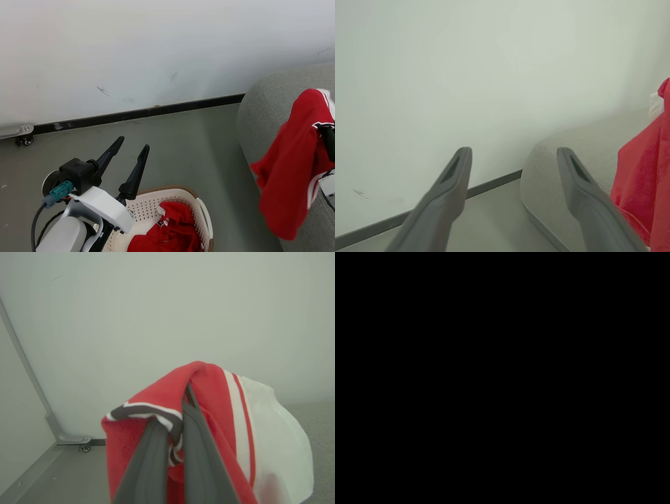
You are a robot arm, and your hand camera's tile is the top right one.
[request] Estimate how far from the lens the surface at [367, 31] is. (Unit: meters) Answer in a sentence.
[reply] Along the camera's viewing axis, the surface at [367, 31] is 0.549 meters out.
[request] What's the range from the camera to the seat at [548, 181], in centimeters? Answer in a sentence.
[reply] The camera sees the seat at [548, 181] at a depth of 60.4 centimeters.
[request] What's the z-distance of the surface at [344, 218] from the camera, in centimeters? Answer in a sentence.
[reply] The camera sees the surface at [344, 218] at a depth of 66.0 centimeters.
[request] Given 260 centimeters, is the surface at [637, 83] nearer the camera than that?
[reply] yes
